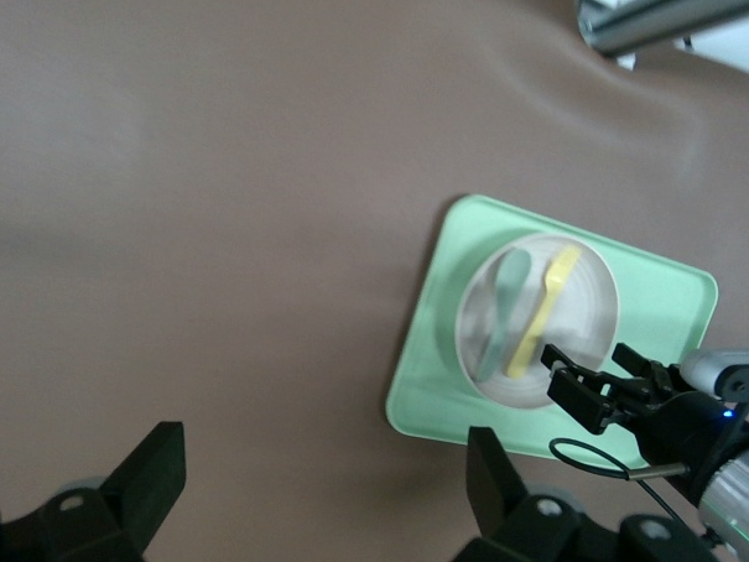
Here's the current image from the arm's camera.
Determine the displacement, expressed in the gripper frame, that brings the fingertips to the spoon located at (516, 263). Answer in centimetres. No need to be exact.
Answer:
You'd move 18 centimetres right, 4 centimetres up and 35 centimetres forward.
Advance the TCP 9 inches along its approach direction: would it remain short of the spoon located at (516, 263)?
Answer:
Yes
